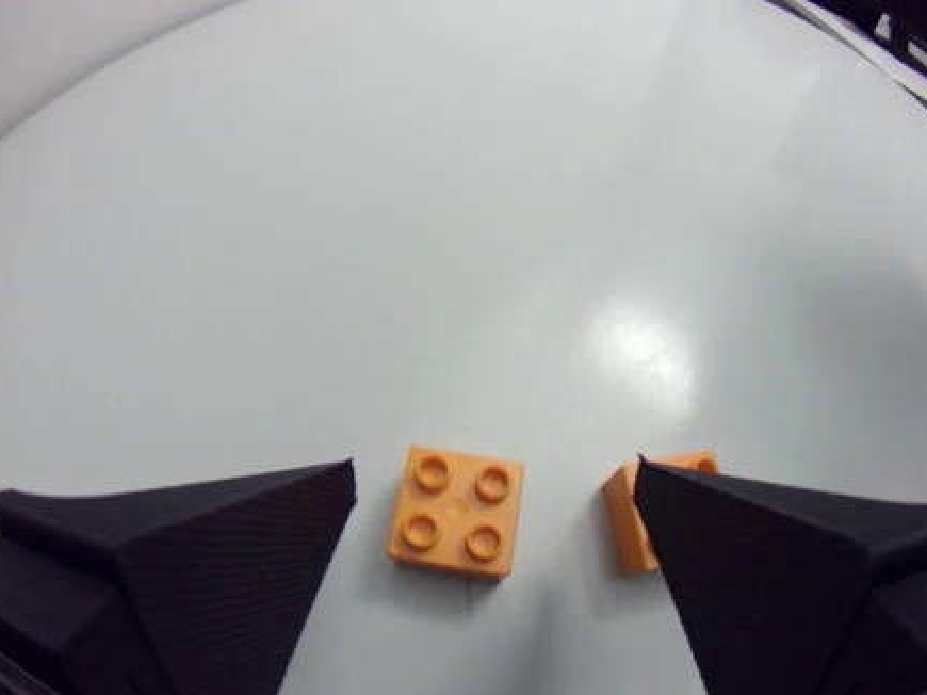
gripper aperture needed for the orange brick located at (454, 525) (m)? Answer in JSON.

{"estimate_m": 0.031}

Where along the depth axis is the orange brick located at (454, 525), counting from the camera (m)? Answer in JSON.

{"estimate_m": 0.114}

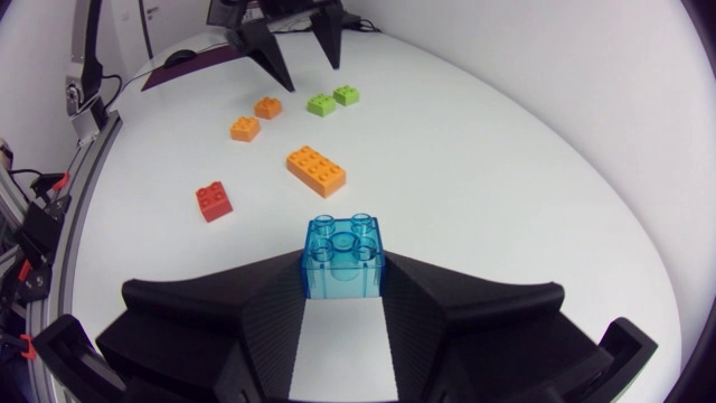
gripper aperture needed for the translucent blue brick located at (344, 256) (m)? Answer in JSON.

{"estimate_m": 0.032}

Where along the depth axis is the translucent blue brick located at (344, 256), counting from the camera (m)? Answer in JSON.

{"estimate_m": 0.094}

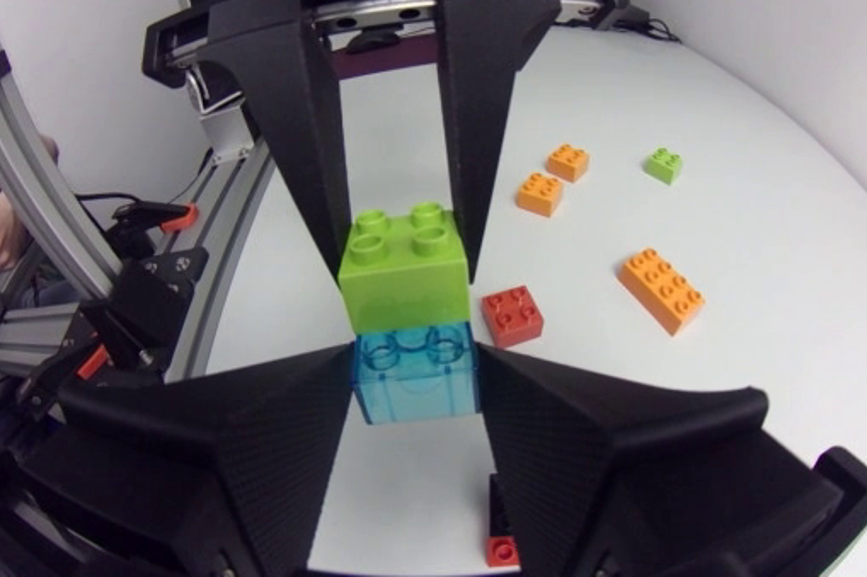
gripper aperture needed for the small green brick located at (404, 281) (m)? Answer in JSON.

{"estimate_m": 0.031}

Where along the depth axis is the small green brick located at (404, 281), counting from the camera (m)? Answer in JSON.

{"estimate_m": 0.094}

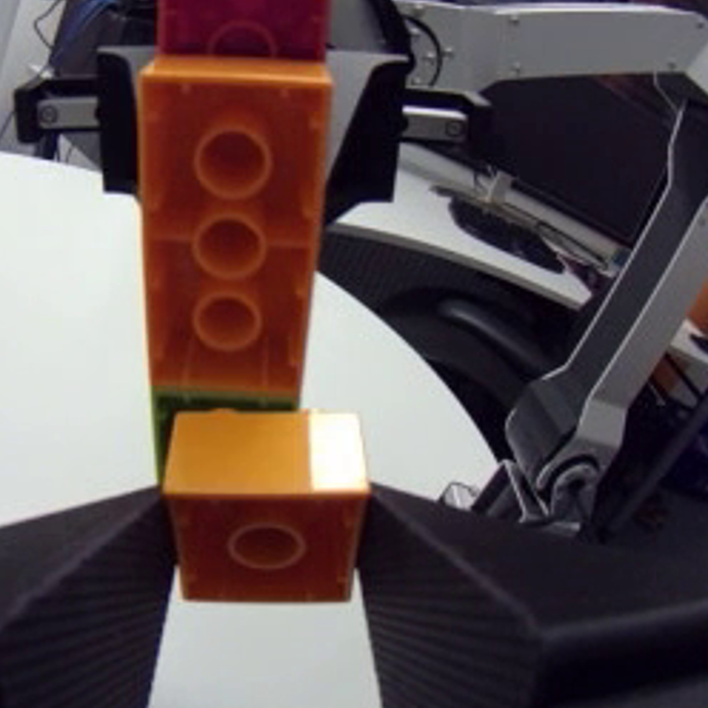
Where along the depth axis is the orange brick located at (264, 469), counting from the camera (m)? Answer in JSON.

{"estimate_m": 0.095}

